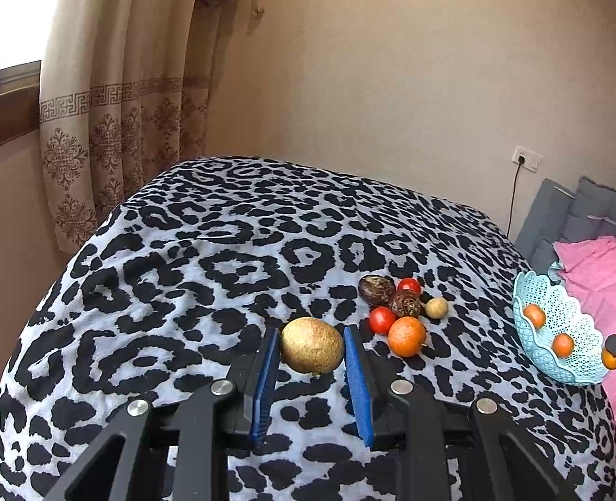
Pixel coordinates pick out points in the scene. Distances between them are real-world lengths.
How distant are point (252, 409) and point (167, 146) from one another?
101.8cm

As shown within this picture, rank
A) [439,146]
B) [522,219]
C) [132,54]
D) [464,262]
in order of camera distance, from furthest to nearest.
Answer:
[522,219] > [439,146] > [132,54] > [464,262]

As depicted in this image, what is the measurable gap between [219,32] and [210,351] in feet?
4.304

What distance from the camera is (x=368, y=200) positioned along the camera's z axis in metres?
0.534

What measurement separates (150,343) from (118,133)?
565 millimetres

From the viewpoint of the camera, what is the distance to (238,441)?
2.43 inches

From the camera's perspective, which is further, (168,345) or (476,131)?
(476,131)

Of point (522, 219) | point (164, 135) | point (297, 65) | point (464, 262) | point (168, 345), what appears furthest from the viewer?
point (522, 219)

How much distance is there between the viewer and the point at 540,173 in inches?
43.32

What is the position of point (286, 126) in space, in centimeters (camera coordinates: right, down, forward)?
(-9.7, -55.9, 118.9)

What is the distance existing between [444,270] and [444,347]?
0.477 ft

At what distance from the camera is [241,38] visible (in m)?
0.959

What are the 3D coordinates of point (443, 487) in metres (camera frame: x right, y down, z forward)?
(0.028, 0.048, 0.038)

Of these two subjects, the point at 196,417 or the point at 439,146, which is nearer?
the point at 196,417

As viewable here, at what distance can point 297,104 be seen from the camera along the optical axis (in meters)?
1.131

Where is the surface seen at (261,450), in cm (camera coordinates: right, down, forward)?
(-3.3, 14.0, 16.1)

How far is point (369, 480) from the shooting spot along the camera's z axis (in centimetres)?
15.1

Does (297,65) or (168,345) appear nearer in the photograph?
(168,345)

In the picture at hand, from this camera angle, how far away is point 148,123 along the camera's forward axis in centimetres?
76.7

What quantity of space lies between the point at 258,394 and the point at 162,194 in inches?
15.69

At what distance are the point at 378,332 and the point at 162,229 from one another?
285 mm

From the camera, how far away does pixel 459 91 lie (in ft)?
3.303

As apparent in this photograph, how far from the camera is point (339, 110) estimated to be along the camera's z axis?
3.717 feet
